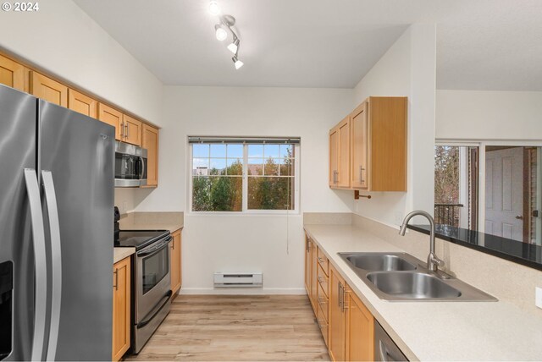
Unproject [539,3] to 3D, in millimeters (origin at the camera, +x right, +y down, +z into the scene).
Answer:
(1803, -1189, 1834)

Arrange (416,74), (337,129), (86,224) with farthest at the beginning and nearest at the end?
1. (337,129)
2. (416,74)
3. (86,224)

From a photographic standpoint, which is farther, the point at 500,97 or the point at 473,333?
the point at 500,97

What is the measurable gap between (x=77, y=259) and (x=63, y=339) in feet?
1.00

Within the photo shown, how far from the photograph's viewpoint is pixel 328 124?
358 centimetres

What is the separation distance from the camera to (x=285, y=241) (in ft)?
11.7

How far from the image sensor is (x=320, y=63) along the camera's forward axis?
2842mm

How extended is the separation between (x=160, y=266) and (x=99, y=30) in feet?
6.97

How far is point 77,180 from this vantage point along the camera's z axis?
1.16m

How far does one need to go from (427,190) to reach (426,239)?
40cm

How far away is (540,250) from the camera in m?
1.31

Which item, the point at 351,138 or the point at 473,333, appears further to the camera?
the point at 351,138

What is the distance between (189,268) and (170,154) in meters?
1.50

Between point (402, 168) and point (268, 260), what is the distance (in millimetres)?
2102

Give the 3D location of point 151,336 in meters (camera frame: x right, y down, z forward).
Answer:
(-1.11, 1.44, 2.54)

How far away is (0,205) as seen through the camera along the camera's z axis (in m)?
0.83

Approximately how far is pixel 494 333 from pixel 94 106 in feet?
9.16

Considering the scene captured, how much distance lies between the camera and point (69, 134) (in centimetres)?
112

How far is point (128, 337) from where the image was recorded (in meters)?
2.21

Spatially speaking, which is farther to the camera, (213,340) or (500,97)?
(500,97)

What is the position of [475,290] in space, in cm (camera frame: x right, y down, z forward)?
(104, 56, 139)

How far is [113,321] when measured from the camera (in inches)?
78.4

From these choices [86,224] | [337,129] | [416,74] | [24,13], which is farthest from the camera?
[337,129]
